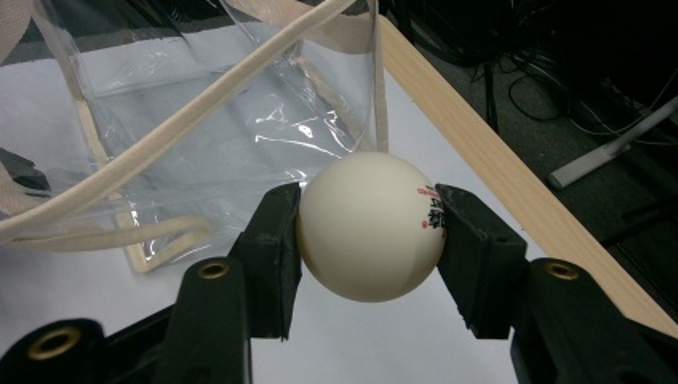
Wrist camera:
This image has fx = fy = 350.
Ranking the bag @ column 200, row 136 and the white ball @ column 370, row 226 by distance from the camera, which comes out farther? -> The bag, it's more distant.
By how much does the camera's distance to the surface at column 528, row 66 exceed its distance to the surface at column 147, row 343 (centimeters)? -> Just about 153.6 cm.
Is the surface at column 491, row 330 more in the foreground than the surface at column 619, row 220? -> yes
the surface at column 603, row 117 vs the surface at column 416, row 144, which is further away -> That would be the surface at column 603, row 117.
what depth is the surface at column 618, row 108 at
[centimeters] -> Close to 154.6 cm.
